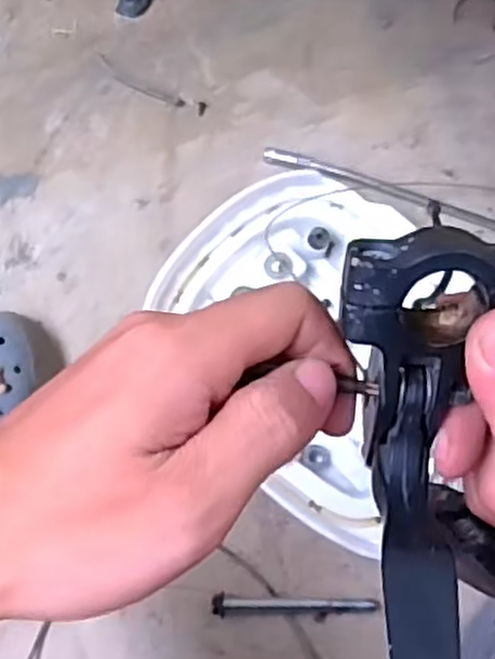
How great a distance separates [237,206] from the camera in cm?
74.6

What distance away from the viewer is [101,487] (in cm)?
17.8

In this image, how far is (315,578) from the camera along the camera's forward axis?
68.8 centimetres

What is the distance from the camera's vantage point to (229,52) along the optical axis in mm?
820

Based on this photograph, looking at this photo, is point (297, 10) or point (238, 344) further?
point (297, 10)

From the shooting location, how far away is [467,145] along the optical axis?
79.1 cm

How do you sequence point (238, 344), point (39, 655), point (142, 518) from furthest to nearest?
point (39, 655) > point (238, 344) > point (142, 518)

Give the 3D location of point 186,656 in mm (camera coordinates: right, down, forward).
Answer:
(-55, 296, 677)

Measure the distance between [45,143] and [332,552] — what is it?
1.613 feet

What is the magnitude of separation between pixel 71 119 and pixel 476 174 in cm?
41.0

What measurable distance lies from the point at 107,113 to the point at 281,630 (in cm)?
53.2

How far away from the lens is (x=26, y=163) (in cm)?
78.6

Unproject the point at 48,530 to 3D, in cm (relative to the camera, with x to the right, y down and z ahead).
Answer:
(-4.8, 4.8, 18.0)

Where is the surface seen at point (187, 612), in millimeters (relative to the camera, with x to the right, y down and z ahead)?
(-55, 258, 685)

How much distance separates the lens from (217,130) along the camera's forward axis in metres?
0.800

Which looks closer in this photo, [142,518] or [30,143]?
[142,518]

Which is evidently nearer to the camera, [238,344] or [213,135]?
[238,344]

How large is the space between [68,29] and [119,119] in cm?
11.3

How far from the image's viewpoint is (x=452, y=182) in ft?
2.612

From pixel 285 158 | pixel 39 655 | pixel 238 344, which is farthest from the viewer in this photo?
pixel 285 158

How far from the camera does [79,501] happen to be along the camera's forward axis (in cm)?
17.9

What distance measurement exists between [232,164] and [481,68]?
27.2 cm
